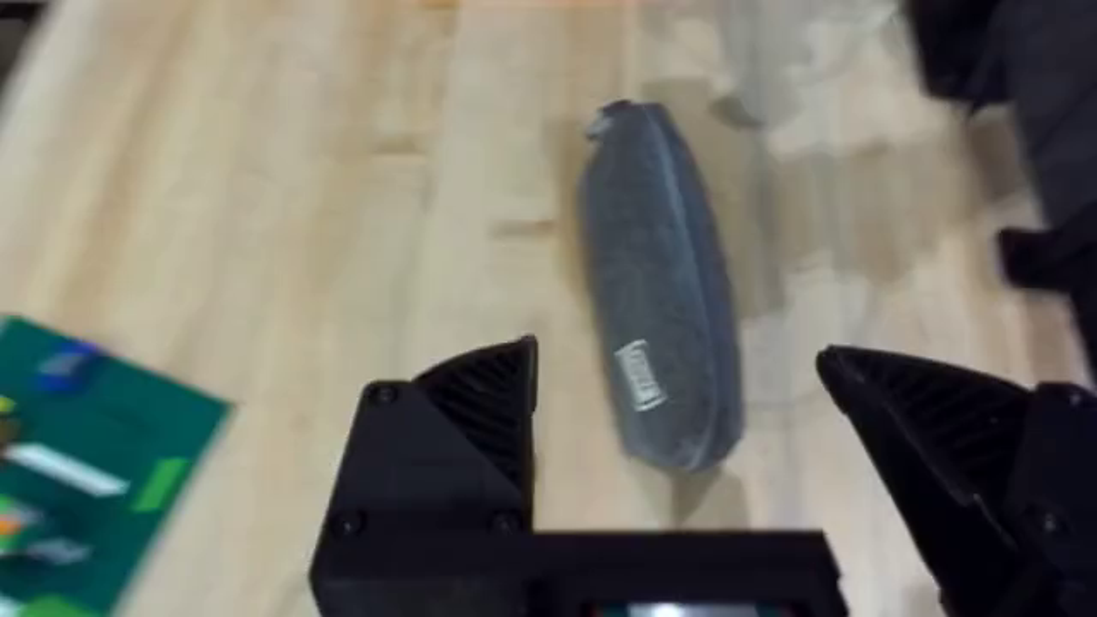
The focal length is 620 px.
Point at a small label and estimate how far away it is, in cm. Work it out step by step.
Location: (645, 388)
Edges: (629, 345), (651, 406)
Span in pixels = sqrt((651 - 629)^2 + (406 - 345)^2) = 65 px
Real span ≈ 3.7 cm
Depth = focal length * real span / span in pixels = 620 * 3.7 / 65 = 35.3 cm
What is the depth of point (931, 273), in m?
0.441
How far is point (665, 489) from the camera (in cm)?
37.6
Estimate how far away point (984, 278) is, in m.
0.441
